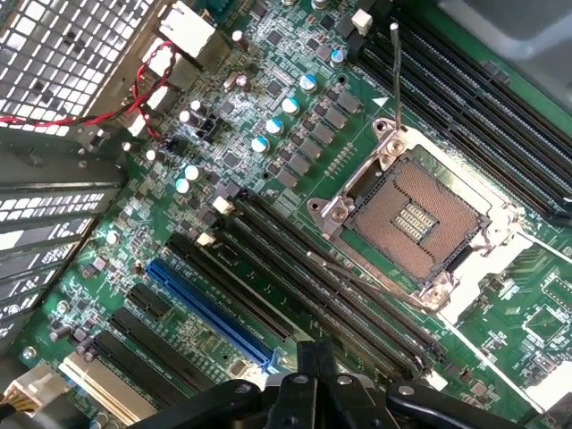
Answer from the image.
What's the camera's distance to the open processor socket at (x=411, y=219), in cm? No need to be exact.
The depth is 19cm.
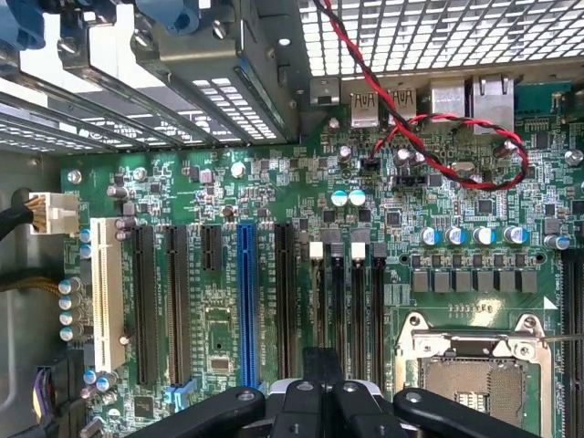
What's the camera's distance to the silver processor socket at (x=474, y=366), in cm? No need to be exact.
The depth is 18cm.
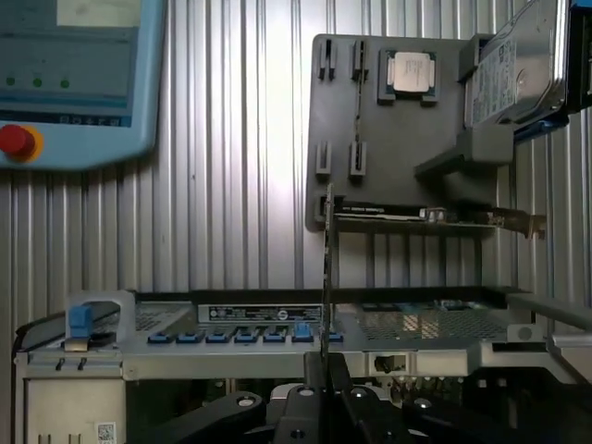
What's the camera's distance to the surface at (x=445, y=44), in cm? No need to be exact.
The depth is 40cm.
